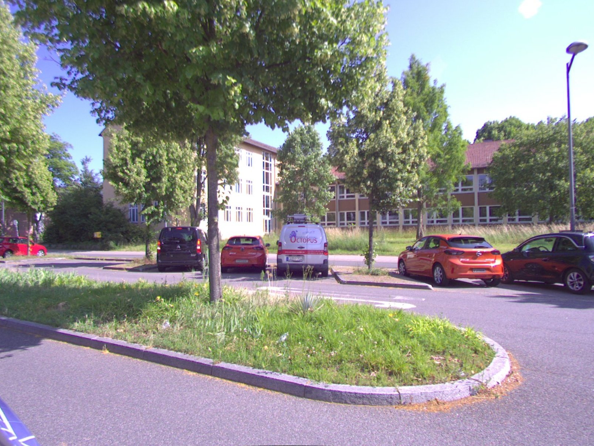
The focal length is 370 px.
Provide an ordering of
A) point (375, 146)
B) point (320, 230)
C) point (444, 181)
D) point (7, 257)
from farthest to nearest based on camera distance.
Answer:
point (444, 181) → point (7, 257) → point (320, 230) → point (375, 146)

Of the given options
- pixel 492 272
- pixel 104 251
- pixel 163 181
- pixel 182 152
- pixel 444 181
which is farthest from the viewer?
pixel 104 251

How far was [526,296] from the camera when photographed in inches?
328

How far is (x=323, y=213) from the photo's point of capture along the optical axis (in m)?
40.3

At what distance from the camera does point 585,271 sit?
863 centimetres

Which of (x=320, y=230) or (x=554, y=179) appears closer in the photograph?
(x=320, y=230)

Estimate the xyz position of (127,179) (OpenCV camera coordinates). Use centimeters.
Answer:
(-728, -182, 1580)

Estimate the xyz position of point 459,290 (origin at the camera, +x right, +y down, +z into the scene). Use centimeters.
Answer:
(407, 164, 935)

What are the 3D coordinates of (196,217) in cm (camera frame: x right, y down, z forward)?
(-962, -49, 3544)

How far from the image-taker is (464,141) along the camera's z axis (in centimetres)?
2788

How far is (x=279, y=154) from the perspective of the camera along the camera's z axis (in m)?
38.6

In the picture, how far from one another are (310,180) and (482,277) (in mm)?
27737

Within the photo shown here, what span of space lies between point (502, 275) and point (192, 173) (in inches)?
552

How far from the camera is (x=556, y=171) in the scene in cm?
2759

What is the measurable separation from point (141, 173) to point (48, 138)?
525cm

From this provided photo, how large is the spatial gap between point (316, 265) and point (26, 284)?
305 inches

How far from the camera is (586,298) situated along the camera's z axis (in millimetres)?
8132

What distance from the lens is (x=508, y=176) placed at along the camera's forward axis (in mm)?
32006

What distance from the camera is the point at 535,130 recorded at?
28.8 meters

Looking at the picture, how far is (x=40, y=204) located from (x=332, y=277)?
19732 mm

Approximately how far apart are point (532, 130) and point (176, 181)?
26.6 m

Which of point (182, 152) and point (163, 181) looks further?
point (182, 152)

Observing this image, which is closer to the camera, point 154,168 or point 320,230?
point 320,230
